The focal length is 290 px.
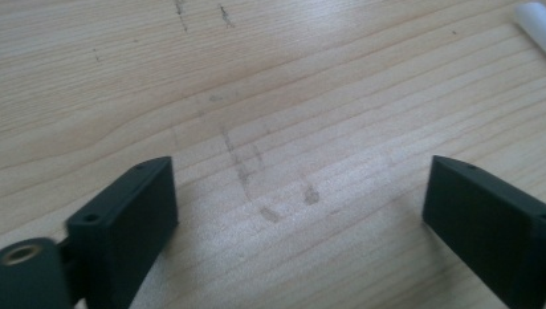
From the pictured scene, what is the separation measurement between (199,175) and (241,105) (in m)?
0.036

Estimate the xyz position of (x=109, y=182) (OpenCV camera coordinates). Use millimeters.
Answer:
(-61, 10, 107)

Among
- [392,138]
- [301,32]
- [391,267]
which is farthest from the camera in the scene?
[301,32]

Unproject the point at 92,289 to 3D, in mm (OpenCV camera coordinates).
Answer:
(-38, 28, 60)

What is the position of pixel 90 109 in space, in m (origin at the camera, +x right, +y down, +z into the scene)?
(-0.078, -0.019, 0.121)

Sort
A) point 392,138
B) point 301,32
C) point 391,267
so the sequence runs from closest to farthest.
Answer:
point 391,267, point 392,138, point 301,32

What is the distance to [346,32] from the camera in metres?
0.144

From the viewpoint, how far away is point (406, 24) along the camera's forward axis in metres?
0.147

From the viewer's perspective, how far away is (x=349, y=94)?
12.8 centimetres

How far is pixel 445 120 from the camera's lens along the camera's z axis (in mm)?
124

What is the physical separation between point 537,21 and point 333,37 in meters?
0.100

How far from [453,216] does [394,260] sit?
0.096ft

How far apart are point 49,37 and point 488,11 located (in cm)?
22.4

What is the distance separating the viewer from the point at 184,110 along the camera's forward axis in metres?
0.122

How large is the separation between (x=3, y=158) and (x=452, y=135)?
0.182m

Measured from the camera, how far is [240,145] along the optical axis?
116mm

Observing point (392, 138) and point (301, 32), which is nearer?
point (392, 138)

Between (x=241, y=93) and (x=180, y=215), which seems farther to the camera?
(x=241, y=93)

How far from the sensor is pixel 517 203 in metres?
0.063

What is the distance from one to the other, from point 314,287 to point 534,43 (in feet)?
0.532

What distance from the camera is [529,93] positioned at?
13.1cm

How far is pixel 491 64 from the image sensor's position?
5.43 inches
